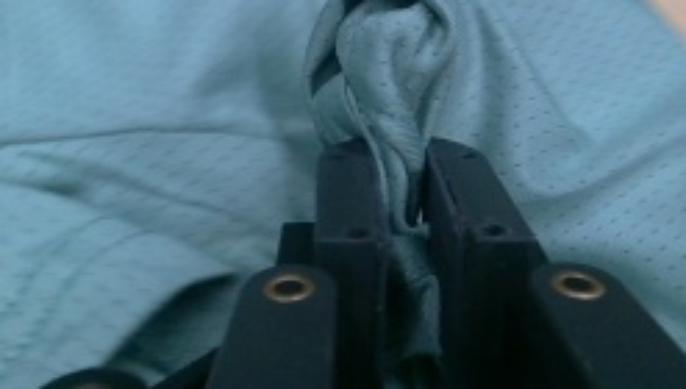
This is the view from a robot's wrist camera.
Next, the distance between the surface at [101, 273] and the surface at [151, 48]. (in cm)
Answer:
Straight line: 6.1 centimetres.
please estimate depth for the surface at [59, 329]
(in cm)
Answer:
The camera is 9.9 centimetres from the surface at [59, 329].
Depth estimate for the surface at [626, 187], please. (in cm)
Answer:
That's 13.0 centimetres.
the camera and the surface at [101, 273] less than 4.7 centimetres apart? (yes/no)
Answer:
No.
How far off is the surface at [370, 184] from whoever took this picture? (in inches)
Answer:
Looks like 3.6 inches.
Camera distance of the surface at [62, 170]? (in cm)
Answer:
The camera is 11.9 centimetres from the surface at [62, 170].
